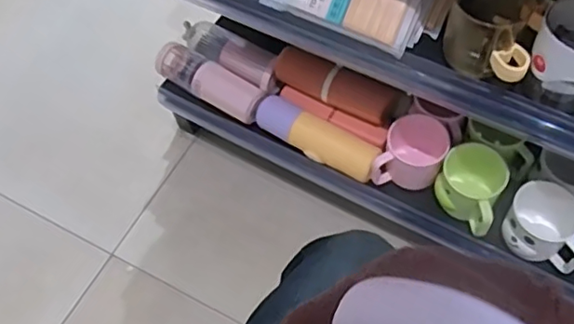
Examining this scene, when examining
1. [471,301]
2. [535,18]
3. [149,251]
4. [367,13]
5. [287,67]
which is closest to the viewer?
[471,301]

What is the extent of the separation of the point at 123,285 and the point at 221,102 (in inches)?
14.49

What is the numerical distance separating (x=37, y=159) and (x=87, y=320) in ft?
2.971

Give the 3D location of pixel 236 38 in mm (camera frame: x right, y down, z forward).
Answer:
(-103, -254, 1200)

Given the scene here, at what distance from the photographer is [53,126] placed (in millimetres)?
1777

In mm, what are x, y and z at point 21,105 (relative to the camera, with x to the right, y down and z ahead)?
(-757, -162, 1696)

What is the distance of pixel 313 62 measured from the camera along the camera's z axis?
0.951m

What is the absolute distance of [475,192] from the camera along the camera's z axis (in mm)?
913

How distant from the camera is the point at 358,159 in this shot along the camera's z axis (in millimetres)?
935

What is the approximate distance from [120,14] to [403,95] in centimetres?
115.5

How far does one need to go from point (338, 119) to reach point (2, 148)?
3.865 ft

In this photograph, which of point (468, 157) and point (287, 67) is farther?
point (287, 67)

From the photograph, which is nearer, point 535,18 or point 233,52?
point 535,18

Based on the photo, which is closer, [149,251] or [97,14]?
[149,251]

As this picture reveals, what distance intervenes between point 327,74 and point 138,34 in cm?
109.0

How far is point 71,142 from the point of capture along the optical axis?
1.836 meters

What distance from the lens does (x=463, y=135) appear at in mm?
899

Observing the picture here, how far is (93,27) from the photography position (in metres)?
1.760

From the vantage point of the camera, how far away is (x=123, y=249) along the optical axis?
43.59 inches

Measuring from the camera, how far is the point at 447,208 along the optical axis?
2.865 ft

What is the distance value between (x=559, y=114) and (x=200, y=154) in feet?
2.427

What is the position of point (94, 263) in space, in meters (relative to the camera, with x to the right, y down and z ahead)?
(-0.353, 0.185, 1.092)

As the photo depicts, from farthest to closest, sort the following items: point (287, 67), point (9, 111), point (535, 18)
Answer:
point (9, 111), point (287, 67), point (535, 18)
